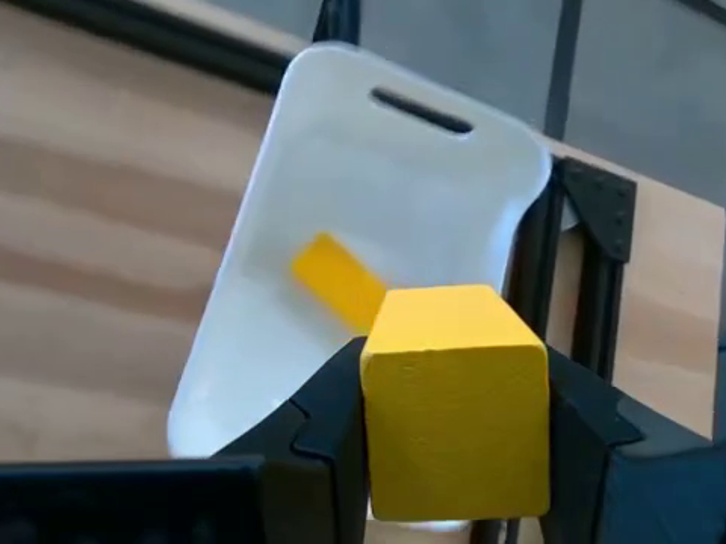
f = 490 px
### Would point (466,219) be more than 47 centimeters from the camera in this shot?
No.

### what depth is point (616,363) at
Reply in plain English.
33.9 centimeters.

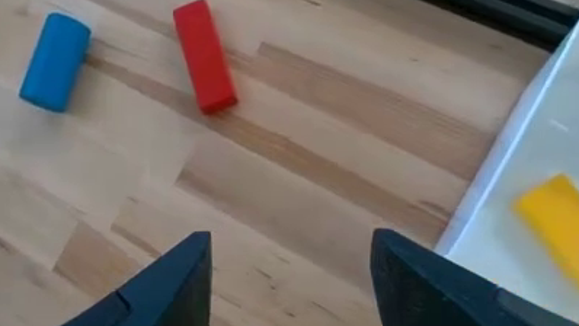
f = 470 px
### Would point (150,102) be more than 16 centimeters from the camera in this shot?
Yes.

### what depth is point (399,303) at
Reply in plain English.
9.1 centimeters.

